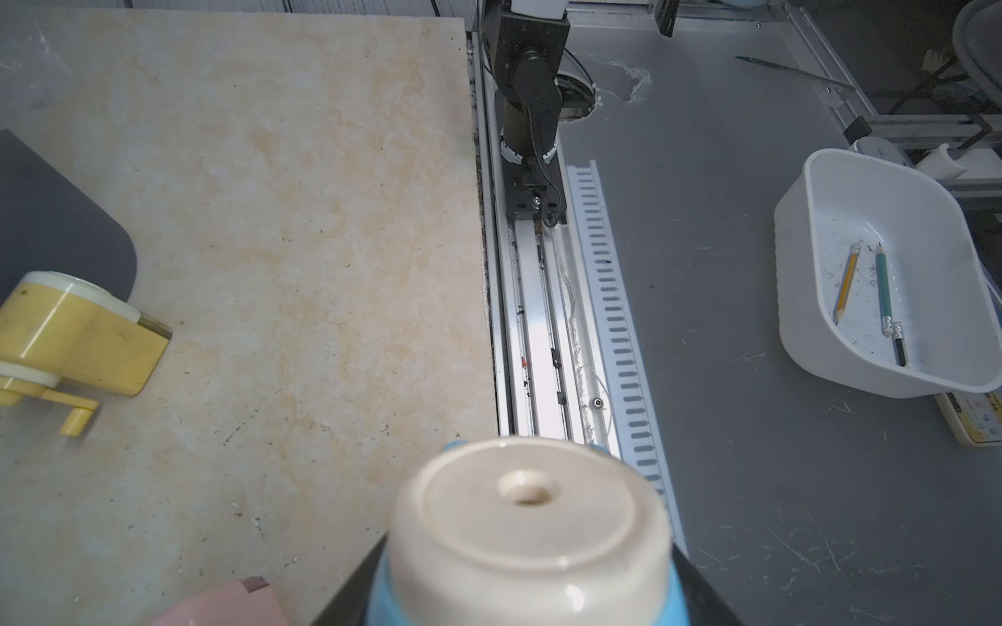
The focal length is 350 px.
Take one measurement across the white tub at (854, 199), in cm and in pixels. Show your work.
Actual span ≈ 24.6 cm
Edge pixels: (882, 160), (893, 397)
Apparent span = sqrt((893 - 882)^2 + (397 - 160)^2) = 237 px
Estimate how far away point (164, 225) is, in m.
0.358
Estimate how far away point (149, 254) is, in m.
0.344
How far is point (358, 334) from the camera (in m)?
0.330
